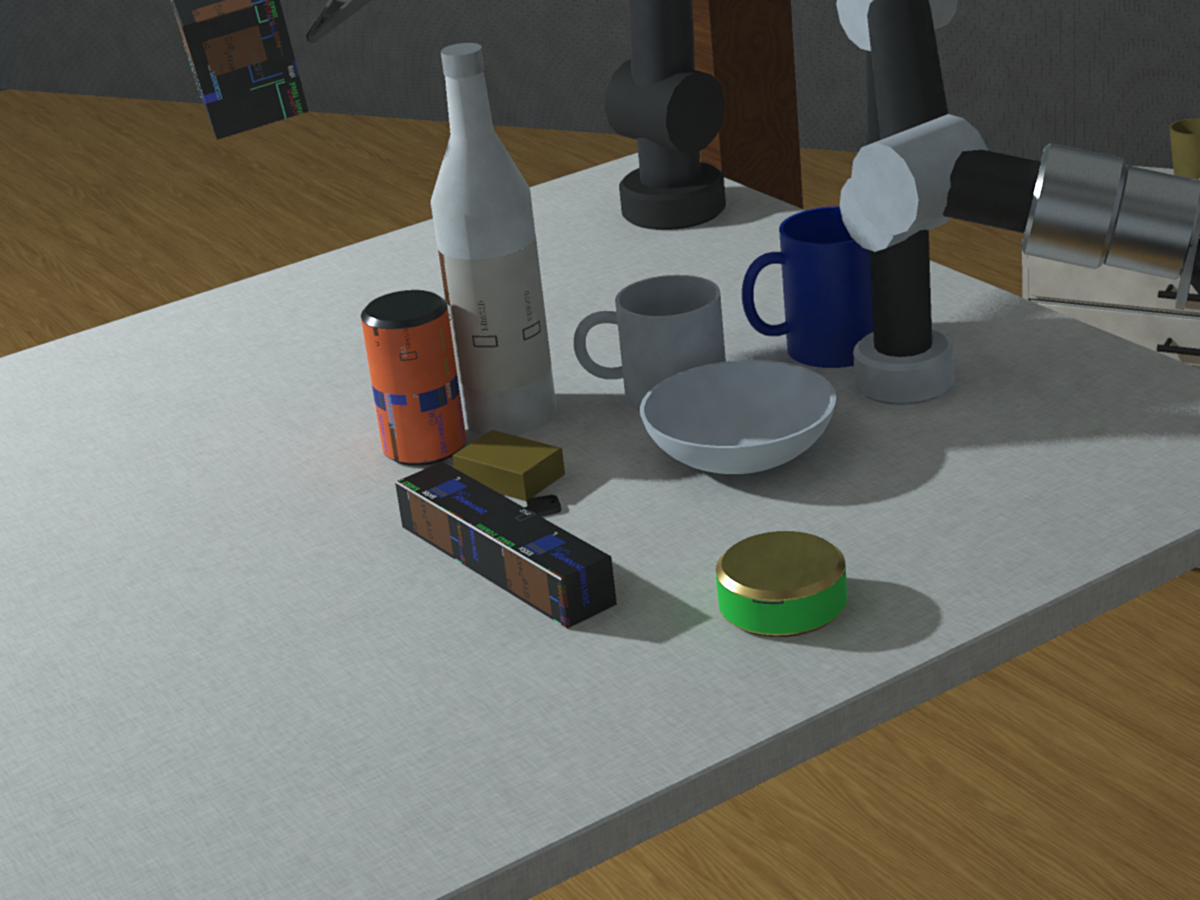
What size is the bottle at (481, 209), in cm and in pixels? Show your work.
Real size ≈ 30.5 cm
Edge pixels: (461, 43), (510, 433)
Apparent size = √((510 − 461)² + (433 − 43)²) = 393 px
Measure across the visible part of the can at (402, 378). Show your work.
Real size ≈ 6.5 cm
Edge pixels: (371, 383), (456, 371)
Apparent size = √((456 − 371)² + (383 − 371)²) = 86 px
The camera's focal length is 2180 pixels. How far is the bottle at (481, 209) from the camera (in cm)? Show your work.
Depth = focal length × real size / apparent size = 2180 × 30.5 / 393 = 169.2 cm
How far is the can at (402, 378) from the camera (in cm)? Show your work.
Depth = focal length × real size / apparent size = 2180 × 6.5 / 86 = 164.8 cm
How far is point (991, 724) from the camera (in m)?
2.838
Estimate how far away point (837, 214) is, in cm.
177.5
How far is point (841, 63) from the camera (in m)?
4.708
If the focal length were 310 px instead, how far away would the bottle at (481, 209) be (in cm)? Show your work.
Depth = focal length × real size / apparent size = 310 × 30.5 / 393 = 24.1 cm
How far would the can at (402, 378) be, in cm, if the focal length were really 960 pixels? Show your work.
Depth = focal length × real size / apparent size = 960 × 6.5 / 86 = 72.6 cm
